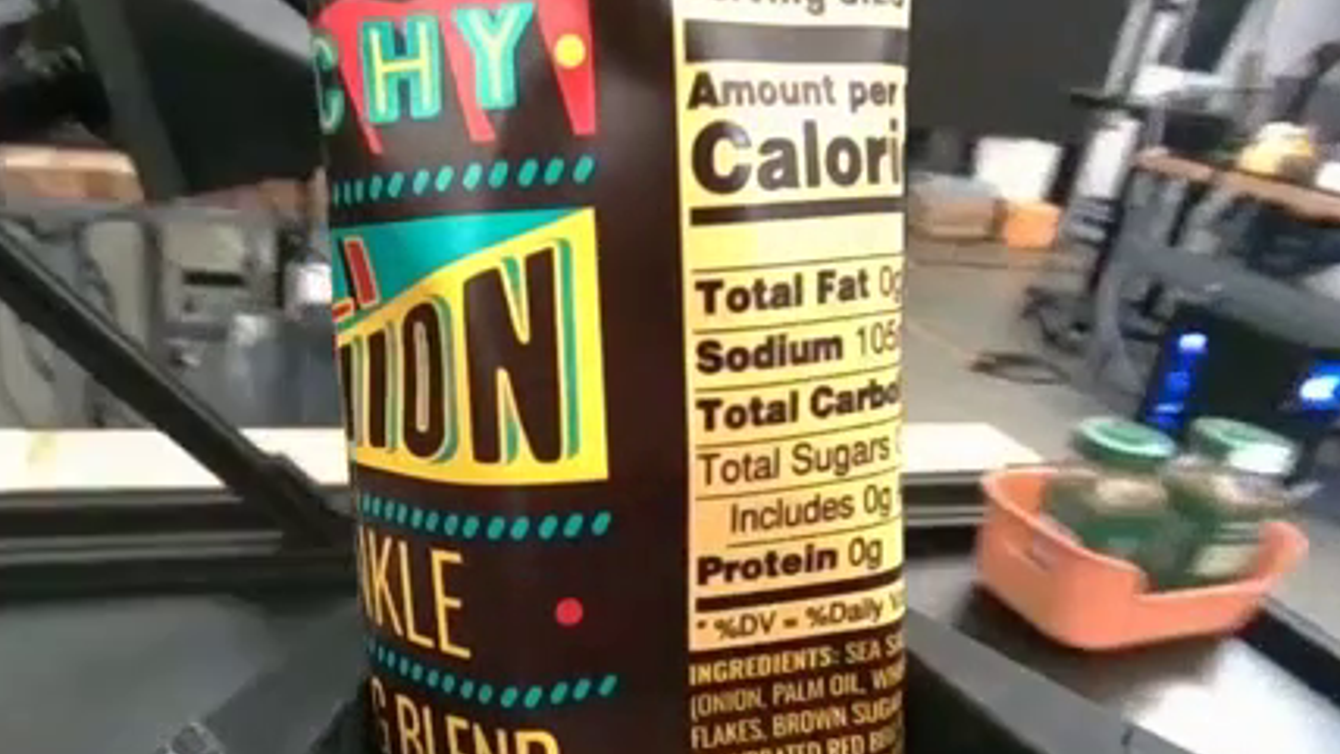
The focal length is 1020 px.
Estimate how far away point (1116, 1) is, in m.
4.628
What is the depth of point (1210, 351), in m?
3.118
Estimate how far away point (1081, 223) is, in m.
5.106
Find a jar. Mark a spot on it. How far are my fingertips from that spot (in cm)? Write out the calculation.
Where the fingertips would meet: at (649, 652), depth ≈ 10.9 cm
Jar: at (1103, 489), depth ≈ 51.3 cm
Ahead = object depth - fingertip depth = 51.3 - 10.9 = 40.4 cm
Right of the fingertips ≈ 27.0 cm
Down from the fingertips ≈ -1.3 cm
Distance = √(ahead² + right² + down²) = √(40.4² + 27.0² + (-1.3)²) = 48.6 cm
